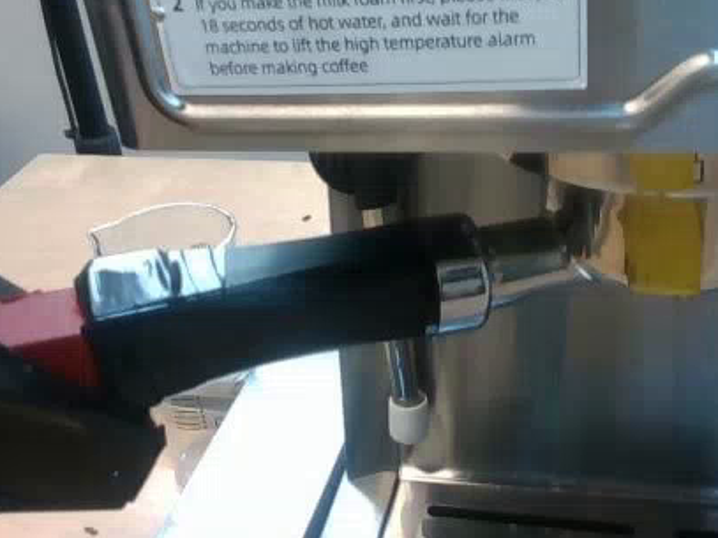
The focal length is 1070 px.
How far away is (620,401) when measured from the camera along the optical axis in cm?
33.1

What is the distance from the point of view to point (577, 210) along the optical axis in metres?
0.24

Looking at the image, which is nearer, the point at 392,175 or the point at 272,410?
the point at 392,175

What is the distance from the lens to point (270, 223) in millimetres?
664

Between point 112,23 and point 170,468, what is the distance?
1.036 feet

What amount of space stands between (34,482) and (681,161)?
138mm

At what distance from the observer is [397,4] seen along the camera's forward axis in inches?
6.78

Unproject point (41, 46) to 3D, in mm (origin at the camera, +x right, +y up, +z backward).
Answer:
(-333, 232, -1179)

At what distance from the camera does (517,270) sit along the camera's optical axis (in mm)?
246

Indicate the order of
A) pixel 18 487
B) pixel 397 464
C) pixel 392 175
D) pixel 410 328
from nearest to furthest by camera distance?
pixel 18 487 → pixel 410 328 → pixel 392 175 → pixel 397 464

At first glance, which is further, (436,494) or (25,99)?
(25,99)

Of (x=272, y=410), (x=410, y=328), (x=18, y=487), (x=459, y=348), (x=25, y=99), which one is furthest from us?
(x=25, y=99)

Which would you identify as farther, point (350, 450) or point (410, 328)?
point (350, 450)

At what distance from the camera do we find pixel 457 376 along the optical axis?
0.34 metres

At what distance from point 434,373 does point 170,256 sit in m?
0.14

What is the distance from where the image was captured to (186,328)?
0.711 feet

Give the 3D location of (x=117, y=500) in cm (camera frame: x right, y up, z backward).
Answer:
(-5.0, -4.8, -22.4)

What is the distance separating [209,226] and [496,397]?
0.15 meters

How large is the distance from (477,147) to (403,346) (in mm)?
158

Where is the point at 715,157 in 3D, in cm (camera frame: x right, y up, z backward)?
(6.3, 2.0, -19.1)

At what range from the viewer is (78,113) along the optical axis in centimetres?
97.7

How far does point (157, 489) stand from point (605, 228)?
287 millimetres

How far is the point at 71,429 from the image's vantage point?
211mm
